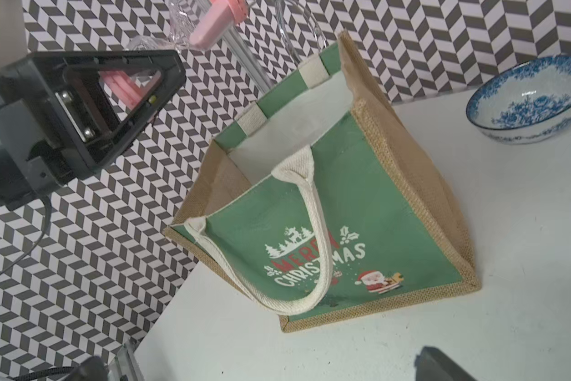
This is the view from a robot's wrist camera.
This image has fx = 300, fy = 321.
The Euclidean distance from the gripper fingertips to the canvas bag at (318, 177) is 0.19 m.
